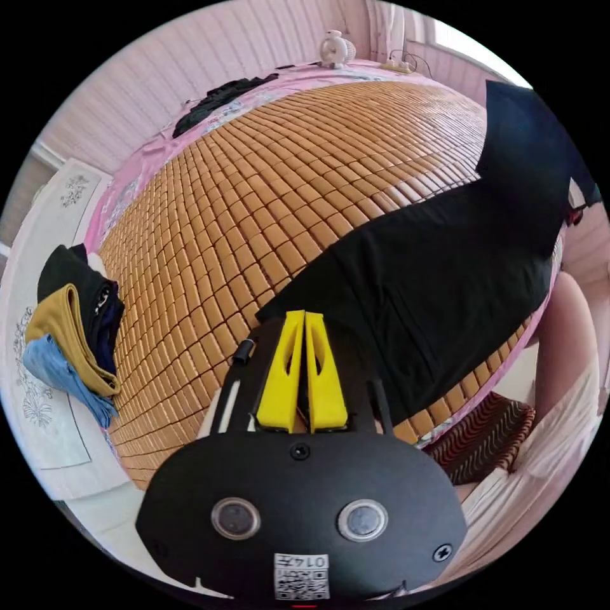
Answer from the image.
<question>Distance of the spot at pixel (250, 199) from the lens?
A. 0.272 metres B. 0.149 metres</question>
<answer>A. 0.272 metres</answer>
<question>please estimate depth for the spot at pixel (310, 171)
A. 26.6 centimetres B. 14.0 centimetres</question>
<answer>A. 26.6 centimetres</answer>
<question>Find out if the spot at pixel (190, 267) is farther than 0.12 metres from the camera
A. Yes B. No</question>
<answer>A. Yes</answer>
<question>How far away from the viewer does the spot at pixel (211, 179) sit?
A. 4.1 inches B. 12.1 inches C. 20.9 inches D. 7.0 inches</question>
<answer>B. 12.1 inches</answer>
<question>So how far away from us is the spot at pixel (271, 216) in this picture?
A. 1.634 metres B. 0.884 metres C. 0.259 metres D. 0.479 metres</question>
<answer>C. 0.259 metres</answer>
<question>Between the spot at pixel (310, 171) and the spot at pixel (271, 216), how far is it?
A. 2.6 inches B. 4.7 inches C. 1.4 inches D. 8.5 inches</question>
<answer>B. 4.7 inches</answer>
